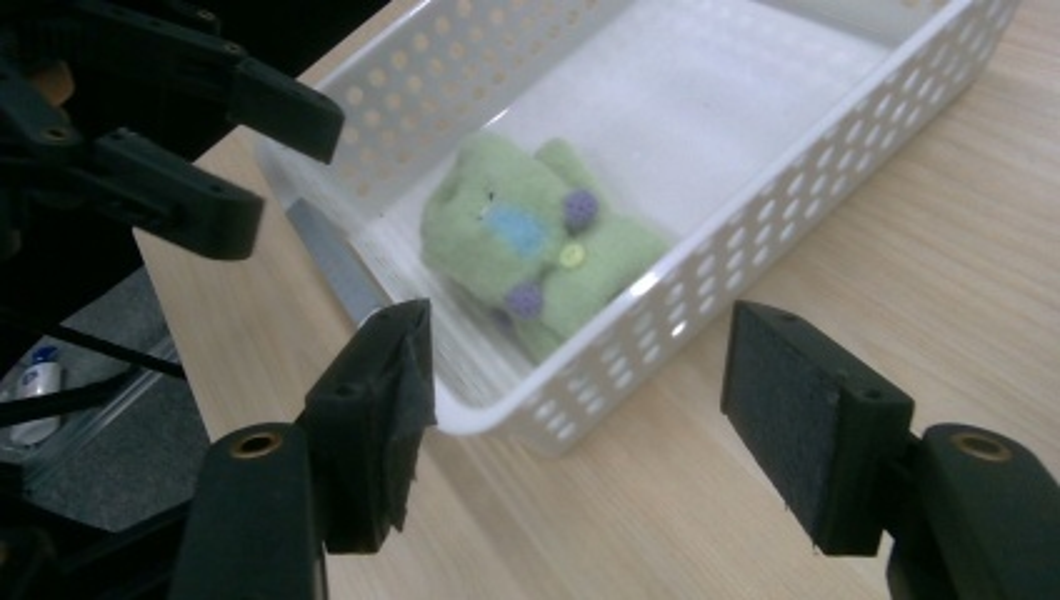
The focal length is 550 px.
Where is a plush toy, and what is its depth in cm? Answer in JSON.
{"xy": [528, 238], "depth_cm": 22.5}
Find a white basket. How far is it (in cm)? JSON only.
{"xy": [733, 106], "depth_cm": 28.2}
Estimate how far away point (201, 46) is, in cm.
18.6
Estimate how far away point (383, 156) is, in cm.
31.2
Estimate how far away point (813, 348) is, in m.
0.078
